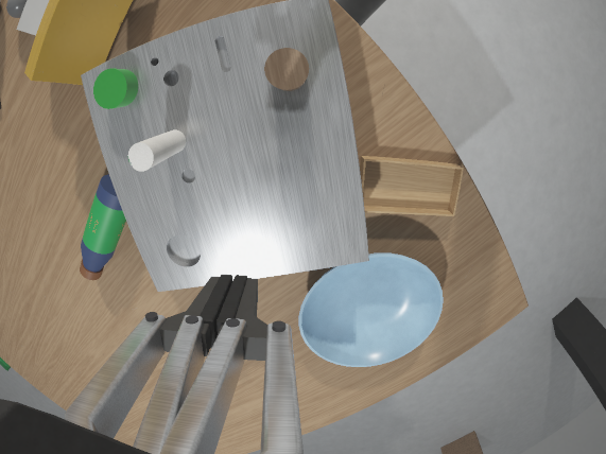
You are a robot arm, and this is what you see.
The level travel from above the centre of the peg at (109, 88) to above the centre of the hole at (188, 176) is 3 inches.
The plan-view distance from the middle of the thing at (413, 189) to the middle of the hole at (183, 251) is 8 inches.
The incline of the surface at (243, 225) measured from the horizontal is 0 degrees.
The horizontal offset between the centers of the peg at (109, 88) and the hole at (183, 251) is 5 inches.
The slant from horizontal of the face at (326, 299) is 28 degrees.
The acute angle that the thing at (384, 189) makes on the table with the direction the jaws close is 2 degrees.
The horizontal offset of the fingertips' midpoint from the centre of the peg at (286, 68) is 4 inches.
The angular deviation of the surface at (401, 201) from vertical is 90 degrees.
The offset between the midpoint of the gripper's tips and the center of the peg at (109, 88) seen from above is 6 inches.
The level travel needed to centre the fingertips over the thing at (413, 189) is 6 inches.
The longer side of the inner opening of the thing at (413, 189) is 4 inches.
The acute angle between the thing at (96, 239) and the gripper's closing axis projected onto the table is 57 degrees.
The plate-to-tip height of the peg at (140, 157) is 2 inches.
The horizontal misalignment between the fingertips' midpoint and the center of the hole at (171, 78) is 5 inches.
